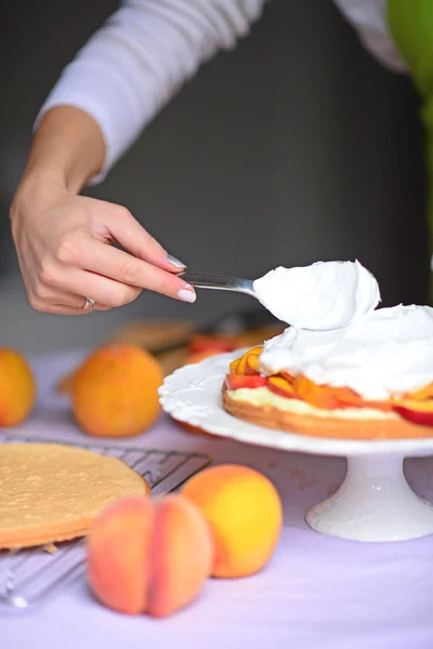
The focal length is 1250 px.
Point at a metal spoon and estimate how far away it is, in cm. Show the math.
Position in the image: (228, 286)
Edges: (181, 273), (337, 327)
Apparent span = √((337 − 181)² + (327 − 273)²) = 165 px
True span ≈ 11.0 cm
Distance = focal length × true span / apparent span = 1250 × 11.0 / 165 = 83.3 cm
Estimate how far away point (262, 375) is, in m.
0.783
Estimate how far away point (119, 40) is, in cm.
107.1
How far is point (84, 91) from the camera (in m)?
1.023
